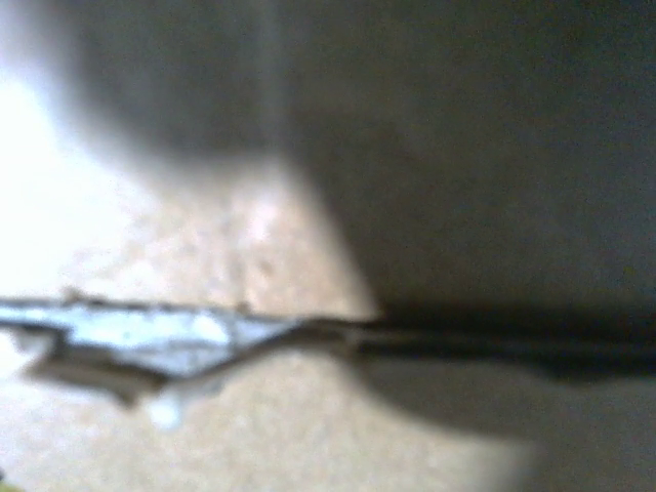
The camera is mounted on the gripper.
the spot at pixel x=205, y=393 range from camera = 36 millimetres.
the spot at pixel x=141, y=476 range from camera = 53 millimetres.
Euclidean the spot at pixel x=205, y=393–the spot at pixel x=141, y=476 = 29 millimetres.
